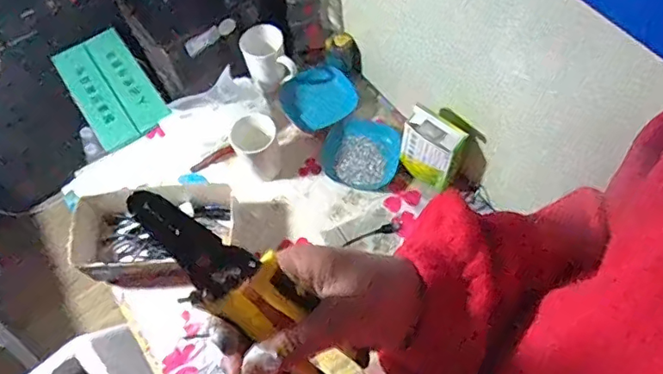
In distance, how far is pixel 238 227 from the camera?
3.058 feet

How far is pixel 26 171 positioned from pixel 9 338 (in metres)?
0.408

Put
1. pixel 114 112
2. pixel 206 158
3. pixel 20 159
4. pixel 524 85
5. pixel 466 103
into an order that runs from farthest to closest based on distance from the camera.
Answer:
pixel 20 159
pixel 114 112
pixel 206 158
pixel 466 103
pixel 524 85

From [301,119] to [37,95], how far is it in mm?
685

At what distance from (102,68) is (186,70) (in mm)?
284

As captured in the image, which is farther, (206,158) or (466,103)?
(206,158)

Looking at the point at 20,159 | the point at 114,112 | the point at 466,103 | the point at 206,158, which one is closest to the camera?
the point at 466,103

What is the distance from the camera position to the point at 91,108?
116.3 cm

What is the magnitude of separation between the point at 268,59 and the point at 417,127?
32.8 centimetres

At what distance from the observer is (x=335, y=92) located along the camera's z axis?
3.339 ft

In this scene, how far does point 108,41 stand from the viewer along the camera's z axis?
1183 millimetres

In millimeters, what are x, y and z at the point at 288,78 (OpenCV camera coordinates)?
(-82, -204, 1008)

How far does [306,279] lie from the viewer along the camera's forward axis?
0.304 meters

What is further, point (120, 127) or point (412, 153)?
point (120, 127)

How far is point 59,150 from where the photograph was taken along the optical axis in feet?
4.441

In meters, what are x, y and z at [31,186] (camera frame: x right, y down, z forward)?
(-0.779, -0.001, 1.384)

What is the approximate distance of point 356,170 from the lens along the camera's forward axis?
97.5 cm

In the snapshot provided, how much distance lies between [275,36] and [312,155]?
23.8 cm

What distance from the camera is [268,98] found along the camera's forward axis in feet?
3.360

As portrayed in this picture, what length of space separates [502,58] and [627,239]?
54.8 cm

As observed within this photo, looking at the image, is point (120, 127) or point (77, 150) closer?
point (120, 127)

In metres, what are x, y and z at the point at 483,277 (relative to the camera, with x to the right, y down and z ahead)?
(0.086, 0.052, 0.303)

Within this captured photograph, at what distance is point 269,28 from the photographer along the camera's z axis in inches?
39.49
